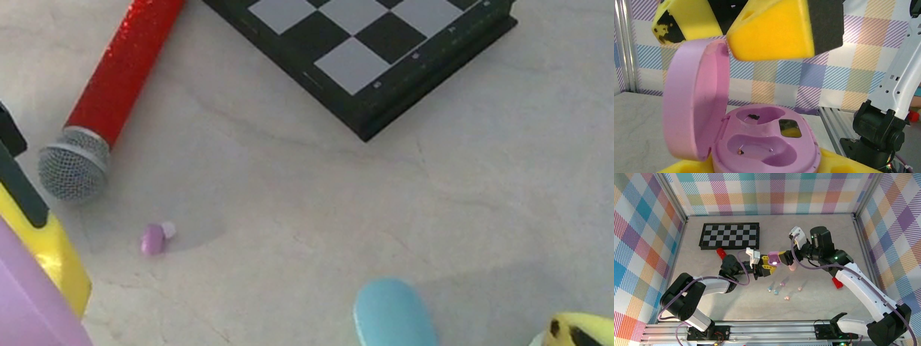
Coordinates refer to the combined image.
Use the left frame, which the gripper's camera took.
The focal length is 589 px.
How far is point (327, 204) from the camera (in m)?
0.413
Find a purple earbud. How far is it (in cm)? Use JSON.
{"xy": [153, 239], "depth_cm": 39.5}
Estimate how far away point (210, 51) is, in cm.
50.6
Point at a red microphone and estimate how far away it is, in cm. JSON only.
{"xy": [125, 80], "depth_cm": 45.5}
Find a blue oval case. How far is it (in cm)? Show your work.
Position in the image: (395, 330)
Endpoints: (359, 343), (431, 317)
Size in pixels = sqrt((431 - 359)^2 + (343 - 317)^2) = 77 px
Physical size ≈ 4.4 cm
Depth = focal length * physical size / size in pixels = 589 * 4.4 / 77 = 33.7 cm
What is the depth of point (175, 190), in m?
0.430
